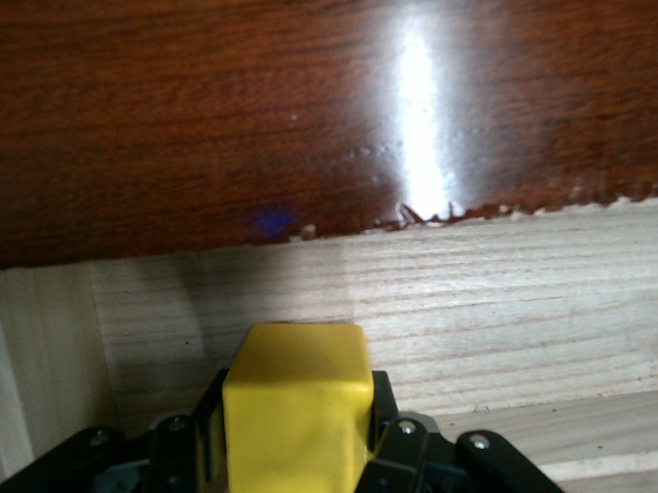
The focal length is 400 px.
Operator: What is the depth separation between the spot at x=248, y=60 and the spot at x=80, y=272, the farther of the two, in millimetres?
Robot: 82
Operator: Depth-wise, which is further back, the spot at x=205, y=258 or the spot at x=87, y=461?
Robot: spot at x=205, y=258
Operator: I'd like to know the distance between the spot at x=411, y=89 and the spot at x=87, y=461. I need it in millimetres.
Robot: 119
